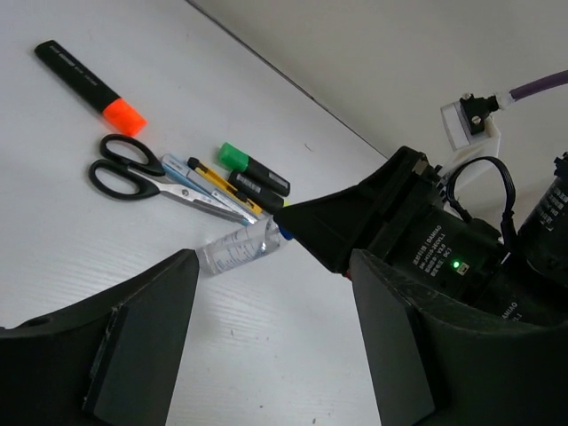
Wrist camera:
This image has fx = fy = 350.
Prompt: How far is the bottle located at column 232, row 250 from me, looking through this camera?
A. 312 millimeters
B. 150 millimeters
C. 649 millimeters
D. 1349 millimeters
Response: A. 312 millimeters

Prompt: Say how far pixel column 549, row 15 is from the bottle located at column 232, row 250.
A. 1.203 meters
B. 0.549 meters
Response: B. 0.549 meters

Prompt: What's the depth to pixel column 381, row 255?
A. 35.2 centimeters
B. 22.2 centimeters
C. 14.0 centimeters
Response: B. 22.2 centimeters

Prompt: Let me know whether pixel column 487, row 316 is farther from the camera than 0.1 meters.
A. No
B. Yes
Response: A. No

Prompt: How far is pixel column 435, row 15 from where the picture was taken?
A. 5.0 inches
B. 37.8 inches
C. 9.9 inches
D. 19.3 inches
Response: D. 19.3 inches

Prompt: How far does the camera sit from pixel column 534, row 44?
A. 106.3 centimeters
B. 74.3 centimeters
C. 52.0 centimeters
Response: C. 52.0 centimeters

